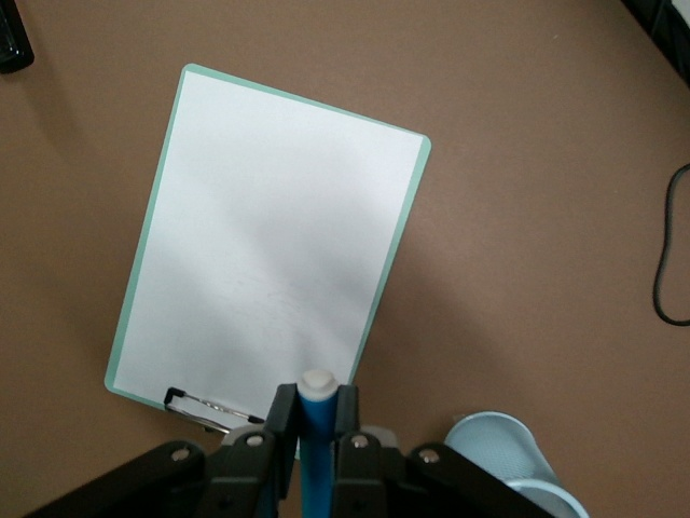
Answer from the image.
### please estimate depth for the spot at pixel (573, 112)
33.3 centimeters

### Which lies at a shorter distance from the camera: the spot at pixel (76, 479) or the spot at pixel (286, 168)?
the spot at pixel (286, 168)

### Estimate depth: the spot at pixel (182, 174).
36.5 centimeters

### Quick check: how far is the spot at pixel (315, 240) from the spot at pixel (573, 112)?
23.4 centimeters

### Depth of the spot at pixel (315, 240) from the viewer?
36.0 centimeters

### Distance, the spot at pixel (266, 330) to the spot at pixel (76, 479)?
25.4 centimeters

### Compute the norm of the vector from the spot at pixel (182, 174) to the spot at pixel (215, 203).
3.9 centimeters

